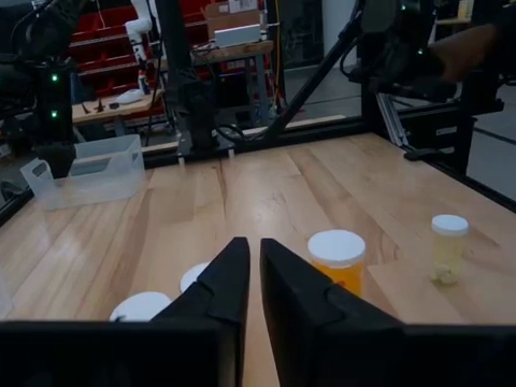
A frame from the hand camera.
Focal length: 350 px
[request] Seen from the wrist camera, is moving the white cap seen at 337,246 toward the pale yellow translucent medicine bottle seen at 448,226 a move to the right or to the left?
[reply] Right
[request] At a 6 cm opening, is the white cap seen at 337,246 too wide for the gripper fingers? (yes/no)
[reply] No
